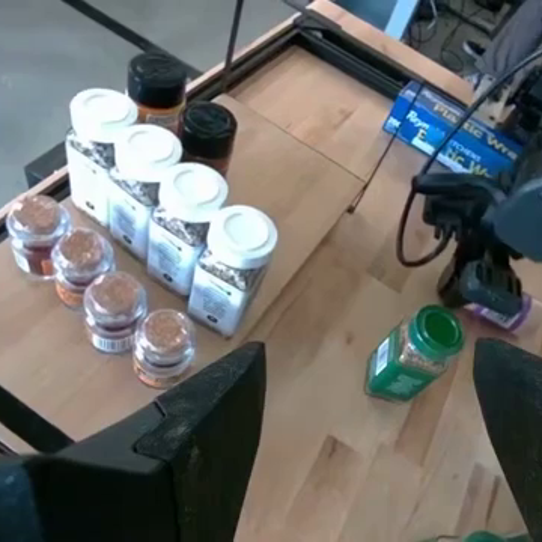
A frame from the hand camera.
To avoid crossing, the arm entering from the image's left edge should take which object, the white-labelled jar @ [148, 151] or the green-lidded jar @ [413, 356]? the white-labelled jar
If objects in the photo were listed from top to bottom, which of the green-lidded jar @ [413, 356] or the white-topped jar @ [191, 185] would come earlier? the white-topped jar
If the image is turned a quarter turn counterclockwise, does the white-labelled jar @ [148, 151] end up lower or higher than the green-lidded jar @ [413, 356]? lower
